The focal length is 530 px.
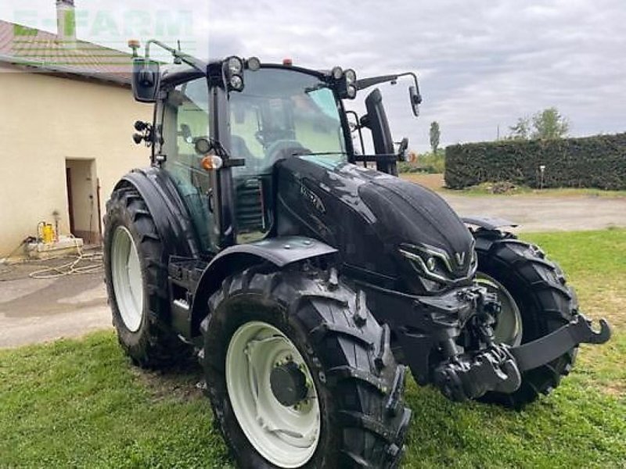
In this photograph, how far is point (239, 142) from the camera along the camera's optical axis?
3172mm

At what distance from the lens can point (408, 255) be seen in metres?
2.56

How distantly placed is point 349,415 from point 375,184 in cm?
122

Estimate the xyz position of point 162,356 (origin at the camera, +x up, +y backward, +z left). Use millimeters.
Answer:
(-890, -3855, 1094)

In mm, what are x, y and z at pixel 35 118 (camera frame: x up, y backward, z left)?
(2157, -9852, 5149)

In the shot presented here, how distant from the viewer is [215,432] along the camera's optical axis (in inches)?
120

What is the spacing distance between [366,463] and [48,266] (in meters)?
8.33

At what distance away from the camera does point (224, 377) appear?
8.94 feet

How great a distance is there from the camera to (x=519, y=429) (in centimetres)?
302

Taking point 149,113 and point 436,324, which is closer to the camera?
point 436,324

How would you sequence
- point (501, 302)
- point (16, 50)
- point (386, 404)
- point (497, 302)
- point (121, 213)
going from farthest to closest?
point (16, 50) > point (121, 213) > point (501, 302) > point (497, 302) > point (386, 404)

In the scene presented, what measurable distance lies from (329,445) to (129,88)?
1080cm

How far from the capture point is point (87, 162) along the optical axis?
11.1 metres

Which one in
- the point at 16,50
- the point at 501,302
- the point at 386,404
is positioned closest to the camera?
the point at 386,404

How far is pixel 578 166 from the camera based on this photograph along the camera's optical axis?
919 inches

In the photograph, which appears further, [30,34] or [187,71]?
[30,34]

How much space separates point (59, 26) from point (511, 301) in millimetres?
11755

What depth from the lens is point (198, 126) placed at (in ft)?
11.4

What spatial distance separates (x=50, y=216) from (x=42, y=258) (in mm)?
1031

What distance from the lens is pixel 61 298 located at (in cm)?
686

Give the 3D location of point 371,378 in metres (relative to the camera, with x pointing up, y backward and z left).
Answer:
(-0.58, -2.12, -0.23)

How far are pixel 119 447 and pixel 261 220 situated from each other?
1.50 m
